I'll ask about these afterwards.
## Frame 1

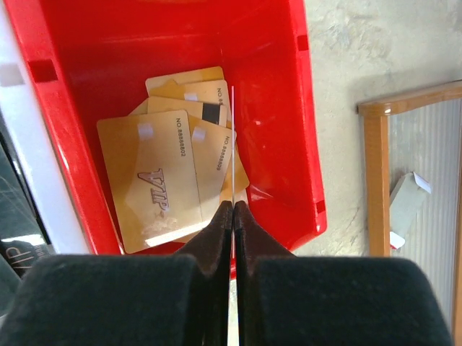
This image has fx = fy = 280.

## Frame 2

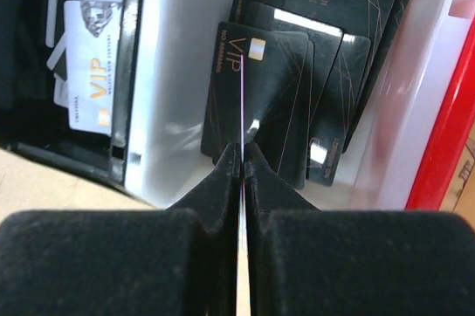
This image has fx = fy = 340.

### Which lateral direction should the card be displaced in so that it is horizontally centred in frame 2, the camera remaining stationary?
left

